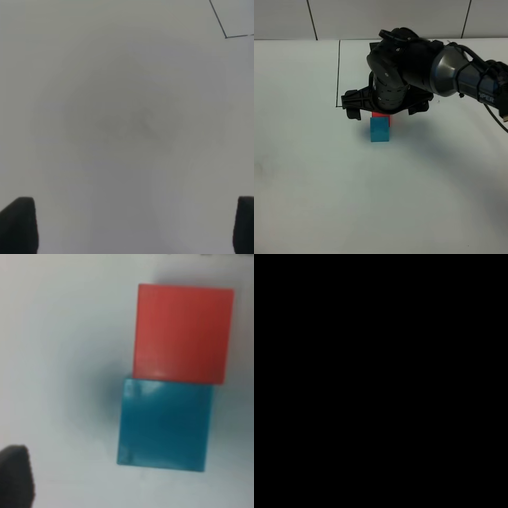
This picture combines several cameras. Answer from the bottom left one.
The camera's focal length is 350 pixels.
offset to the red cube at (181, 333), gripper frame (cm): right by 0.7, up by 2.8, forward by 5.8
